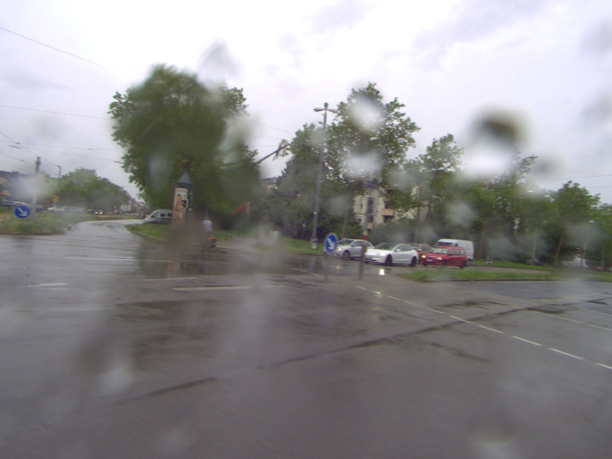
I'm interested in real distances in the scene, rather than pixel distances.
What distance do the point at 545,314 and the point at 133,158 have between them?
3747cm

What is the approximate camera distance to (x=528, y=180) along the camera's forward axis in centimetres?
5213

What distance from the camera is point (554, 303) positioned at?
13.3 metres

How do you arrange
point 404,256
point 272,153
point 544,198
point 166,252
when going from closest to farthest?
point 166,252 < point 272,153 < point 404,256 < point 544,198

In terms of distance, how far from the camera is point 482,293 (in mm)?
13380

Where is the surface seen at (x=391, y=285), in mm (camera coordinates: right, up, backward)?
(2862, -1801, -12583)

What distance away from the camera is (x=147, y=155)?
3335 cm

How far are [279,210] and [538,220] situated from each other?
35.1 m

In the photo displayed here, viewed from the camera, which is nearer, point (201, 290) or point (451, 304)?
point (201, 290)

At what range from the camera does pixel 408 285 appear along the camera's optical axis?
13.0m

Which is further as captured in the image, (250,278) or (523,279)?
(523,279)

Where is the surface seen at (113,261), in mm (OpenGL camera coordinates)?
(-5599, -888, -11038)

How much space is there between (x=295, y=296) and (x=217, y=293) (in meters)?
1.72

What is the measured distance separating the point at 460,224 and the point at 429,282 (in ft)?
133

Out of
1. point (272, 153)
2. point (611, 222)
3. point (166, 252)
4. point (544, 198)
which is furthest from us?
point (611, 222)

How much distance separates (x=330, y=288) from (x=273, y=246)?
742 inches

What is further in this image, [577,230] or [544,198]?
[577,230]

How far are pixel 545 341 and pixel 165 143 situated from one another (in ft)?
106

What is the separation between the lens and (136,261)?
11467 millimetres

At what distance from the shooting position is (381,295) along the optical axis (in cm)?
1008

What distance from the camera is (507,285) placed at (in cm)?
1836

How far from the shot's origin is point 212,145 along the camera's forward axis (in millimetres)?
35790

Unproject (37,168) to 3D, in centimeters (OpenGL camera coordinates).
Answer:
(-1392, 302, -1984)
